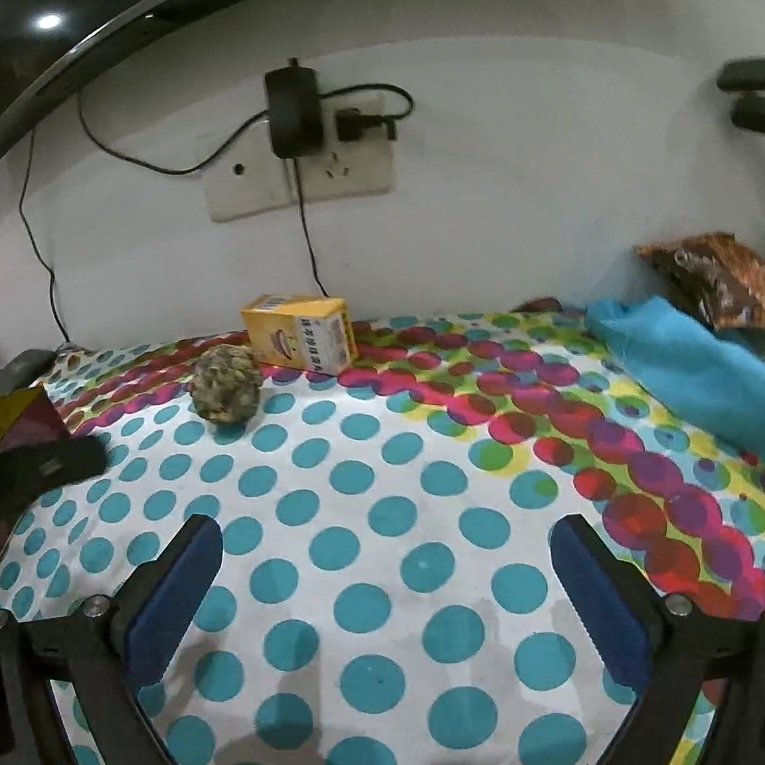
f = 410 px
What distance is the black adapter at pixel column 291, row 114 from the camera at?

9.0 inches

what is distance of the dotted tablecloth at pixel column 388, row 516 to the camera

7.7 inches

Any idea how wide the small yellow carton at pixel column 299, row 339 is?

2.2 inches

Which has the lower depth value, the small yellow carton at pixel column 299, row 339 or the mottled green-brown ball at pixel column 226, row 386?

The mottled green-brown ball

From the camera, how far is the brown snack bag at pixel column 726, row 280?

8.0 inches

